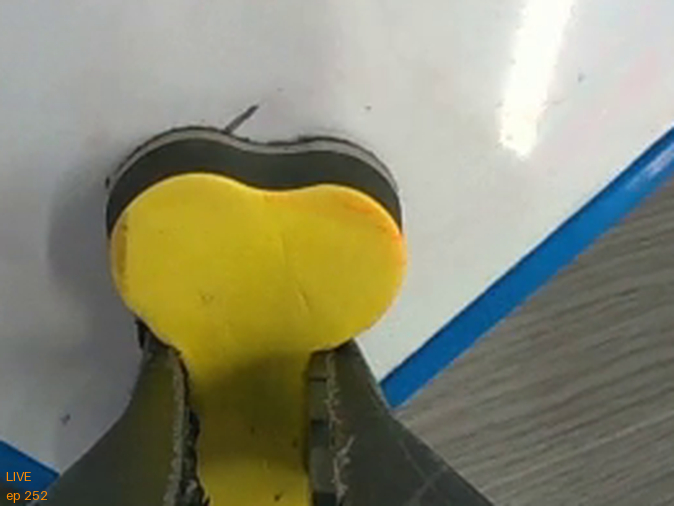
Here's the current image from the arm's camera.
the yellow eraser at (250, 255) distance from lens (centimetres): 13
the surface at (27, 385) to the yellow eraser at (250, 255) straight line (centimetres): 5
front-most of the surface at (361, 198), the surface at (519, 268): surface at (361, 198)
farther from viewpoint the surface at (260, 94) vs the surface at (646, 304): surface at (646, 304)
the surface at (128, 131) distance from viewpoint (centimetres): 14
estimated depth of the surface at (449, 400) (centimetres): 24
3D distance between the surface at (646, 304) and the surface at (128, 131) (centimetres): 19
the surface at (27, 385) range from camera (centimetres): 15
